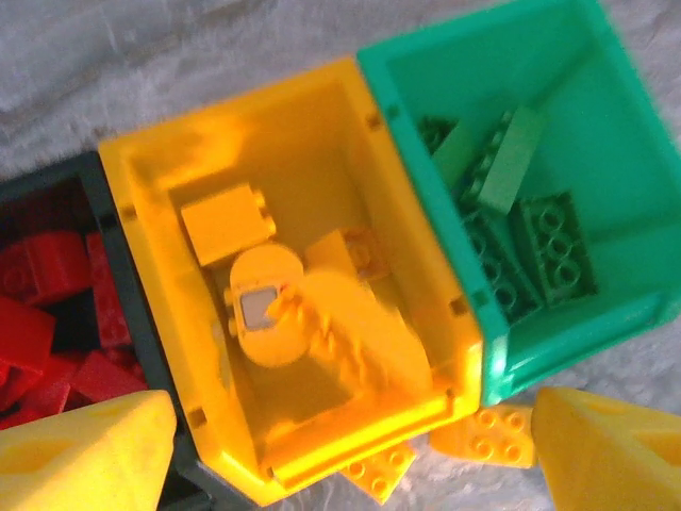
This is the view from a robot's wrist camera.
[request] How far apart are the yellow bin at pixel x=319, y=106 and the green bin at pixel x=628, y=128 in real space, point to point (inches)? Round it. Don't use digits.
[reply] Six inches.
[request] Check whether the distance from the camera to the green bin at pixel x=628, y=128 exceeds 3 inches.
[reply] Yes.
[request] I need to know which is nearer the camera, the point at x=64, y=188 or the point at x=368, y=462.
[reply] The point at x=64, y=188.
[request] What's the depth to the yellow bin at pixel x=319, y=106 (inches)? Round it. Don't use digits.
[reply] Eight inches.
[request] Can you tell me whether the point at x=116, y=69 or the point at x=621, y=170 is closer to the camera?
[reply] The point at x=621, y=170.
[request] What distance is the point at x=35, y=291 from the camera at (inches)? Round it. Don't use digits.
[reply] Eight inches.
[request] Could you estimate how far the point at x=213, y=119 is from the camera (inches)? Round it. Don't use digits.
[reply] Seven inches.
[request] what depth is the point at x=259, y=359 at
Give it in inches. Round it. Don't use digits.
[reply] Eight inches.
